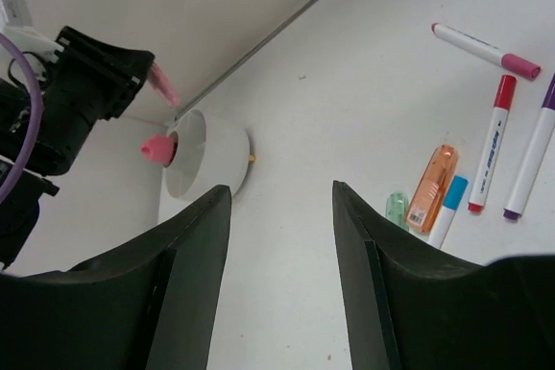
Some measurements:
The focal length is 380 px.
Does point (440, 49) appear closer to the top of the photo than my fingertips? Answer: Yes.
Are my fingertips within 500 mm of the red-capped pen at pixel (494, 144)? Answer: yes
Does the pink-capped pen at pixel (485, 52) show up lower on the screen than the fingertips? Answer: No.
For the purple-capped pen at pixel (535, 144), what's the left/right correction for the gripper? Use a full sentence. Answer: Centering the tool tip on the purple-capped pen at pixel (535, 144) calls for a sideways translation of 199 mm to the right.
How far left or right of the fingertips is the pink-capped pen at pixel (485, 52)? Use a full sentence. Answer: Taken left-right from the claw, the pink-capped pen at pixel (485, 52) is located 184 mm to the right.
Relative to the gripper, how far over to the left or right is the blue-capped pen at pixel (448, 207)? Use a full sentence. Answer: Laterally, the blue-capped pen at pixel (448, 207) lies away from the gripper tips by 146 mm to the right.
